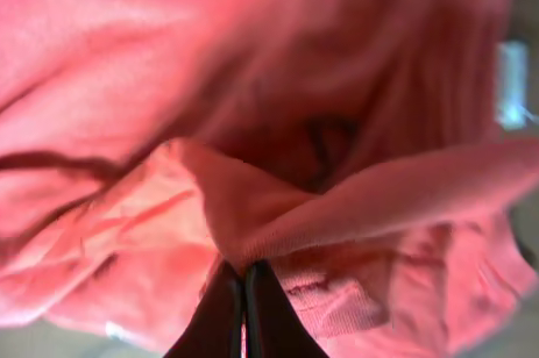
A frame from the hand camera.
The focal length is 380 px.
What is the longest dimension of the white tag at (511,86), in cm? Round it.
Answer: 4
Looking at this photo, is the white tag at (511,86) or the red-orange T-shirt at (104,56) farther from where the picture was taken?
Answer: red-orange T-shirt
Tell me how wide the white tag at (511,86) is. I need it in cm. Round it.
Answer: 1
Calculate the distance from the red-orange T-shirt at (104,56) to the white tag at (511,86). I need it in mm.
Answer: 171
